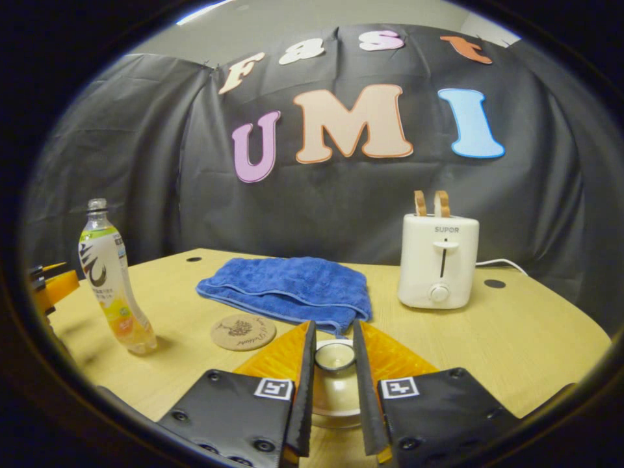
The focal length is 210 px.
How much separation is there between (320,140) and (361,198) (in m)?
0.272

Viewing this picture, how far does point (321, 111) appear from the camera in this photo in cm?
62.5

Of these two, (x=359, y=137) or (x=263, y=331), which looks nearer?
(x=263, y=331)

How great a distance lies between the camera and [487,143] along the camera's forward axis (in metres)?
0.427

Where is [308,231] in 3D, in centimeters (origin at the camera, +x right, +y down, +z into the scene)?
(-1.3, -1.2, 75.6)

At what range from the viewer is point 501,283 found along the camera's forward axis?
0.352m

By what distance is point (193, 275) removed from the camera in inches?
20.19

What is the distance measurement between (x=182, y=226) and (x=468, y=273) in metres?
1.079

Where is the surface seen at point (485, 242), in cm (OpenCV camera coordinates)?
(54.3, 2.6, 48.8)

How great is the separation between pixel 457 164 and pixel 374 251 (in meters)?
0.439

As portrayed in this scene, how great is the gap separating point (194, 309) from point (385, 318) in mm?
348

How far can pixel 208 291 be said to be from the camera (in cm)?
38.7

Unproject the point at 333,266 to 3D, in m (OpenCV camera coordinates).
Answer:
(0.046, 0.081, 0.453)

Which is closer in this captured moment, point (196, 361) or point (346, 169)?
point (196, 361)

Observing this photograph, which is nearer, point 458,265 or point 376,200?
point 458,265

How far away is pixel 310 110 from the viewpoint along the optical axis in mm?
641

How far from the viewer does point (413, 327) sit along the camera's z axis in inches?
10.52

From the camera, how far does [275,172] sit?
0.767 metres

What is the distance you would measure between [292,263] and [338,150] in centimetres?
45.3

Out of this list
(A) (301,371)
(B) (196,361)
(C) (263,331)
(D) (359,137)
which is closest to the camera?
(A) (301,371)

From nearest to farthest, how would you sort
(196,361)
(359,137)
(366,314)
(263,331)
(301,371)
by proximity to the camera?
(301,371)
(196,361)
(263,331)
(366,314)
(359,137)

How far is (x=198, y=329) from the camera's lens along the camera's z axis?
262 mm

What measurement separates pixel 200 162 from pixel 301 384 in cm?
108.3
